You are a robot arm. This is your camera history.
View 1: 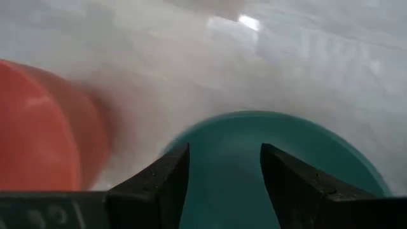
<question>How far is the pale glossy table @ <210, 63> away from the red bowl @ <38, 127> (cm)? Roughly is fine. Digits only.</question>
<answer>20</answer>
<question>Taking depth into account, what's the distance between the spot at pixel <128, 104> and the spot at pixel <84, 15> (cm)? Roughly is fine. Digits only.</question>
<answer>10</answer>
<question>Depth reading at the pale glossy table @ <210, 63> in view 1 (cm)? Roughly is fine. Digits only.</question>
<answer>19</answer>
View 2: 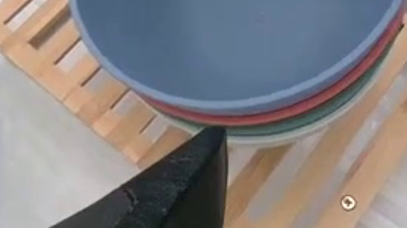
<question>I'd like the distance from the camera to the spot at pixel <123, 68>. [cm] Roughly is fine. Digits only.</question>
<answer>21</answer>
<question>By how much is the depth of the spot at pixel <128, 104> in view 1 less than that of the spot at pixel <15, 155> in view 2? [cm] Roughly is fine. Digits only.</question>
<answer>31</answer>
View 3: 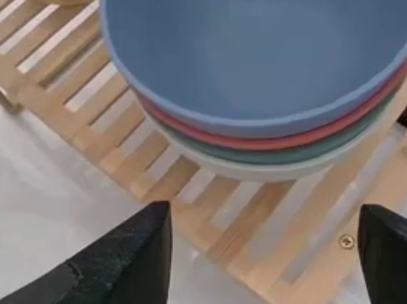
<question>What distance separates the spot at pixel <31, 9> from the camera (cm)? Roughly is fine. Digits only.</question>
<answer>40</answer>
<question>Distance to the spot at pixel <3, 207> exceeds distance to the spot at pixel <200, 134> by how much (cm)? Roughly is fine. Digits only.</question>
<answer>30</answer>
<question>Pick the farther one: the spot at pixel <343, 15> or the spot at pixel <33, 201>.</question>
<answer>spot at pixel <33, 201></answer>
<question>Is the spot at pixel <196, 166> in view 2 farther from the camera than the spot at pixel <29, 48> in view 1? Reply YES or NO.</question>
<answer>NO</answer>
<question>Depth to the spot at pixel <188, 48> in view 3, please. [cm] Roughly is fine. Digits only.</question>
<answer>27</answer>
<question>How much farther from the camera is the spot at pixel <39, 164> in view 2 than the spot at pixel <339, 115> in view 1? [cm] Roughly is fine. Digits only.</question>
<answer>34</answer>
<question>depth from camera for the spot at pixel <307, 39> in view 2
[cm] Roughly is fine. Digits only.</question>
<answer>24</answer>
